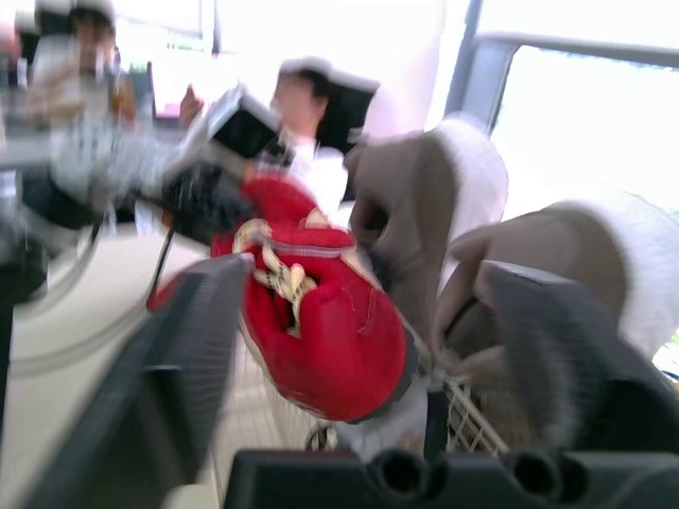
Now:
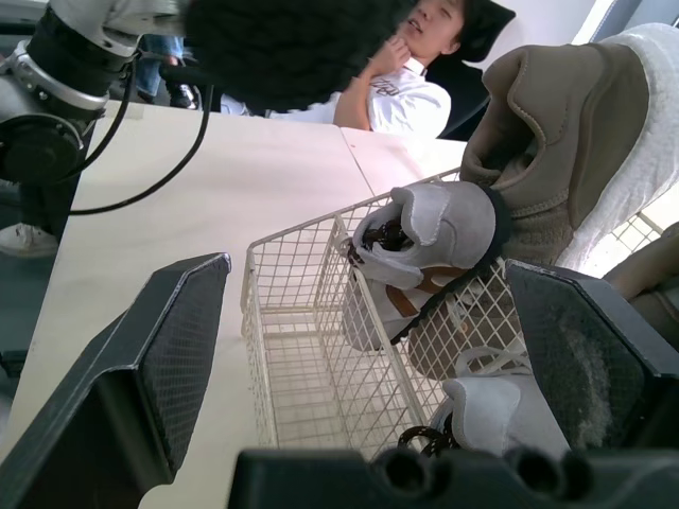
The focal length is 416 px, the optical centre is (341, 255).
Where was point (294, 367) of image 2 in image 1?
hidden
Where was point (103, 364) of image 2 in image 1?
on the gripper
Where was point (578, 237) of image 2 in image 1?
[440, 270]
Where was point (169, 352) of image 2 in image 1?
on the gripper
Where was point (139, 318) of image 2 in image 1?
on the gripper
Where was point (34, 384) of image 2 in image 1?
out of view
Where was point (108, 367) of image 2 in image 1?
on the gripper
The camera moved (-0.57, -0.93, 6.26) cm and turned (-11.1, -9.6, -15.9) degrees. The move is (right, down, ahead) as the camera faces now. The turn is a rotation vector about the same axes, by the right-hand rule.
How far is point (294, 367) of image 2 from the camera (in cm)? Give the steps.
In image 1: hidden, so can't triangulate
Depth ≈ 37.8 cm
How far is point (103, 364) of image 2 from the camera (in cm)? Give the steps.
In image 1: it moves with the camera, so can't triangulate
Depth ≈ 5.8 cm
